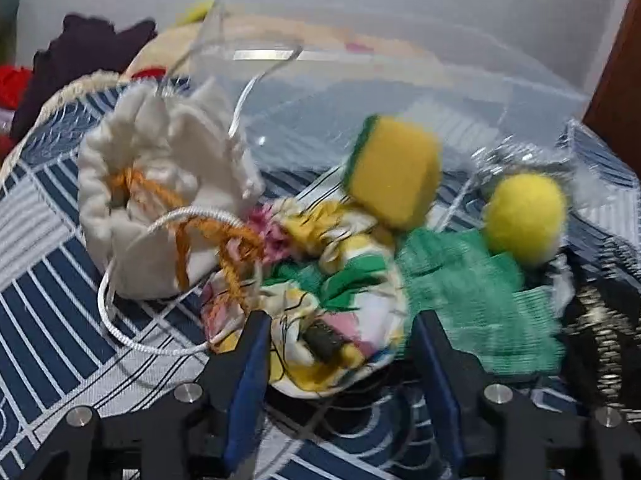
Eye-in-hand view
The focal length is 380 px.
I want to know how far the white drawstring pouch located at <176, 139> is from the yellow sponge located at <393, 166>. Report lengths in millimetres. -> 85 mm
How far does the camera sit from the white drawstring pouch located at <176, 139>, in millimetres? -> 136 mm
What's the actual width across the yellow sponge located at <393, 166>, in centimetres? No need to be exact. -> 4 cm
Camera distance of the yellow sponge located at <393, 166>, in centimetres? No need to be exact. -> 14 cm
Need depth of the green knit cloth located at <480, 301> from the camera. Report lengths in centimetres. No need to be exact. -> 14 cm
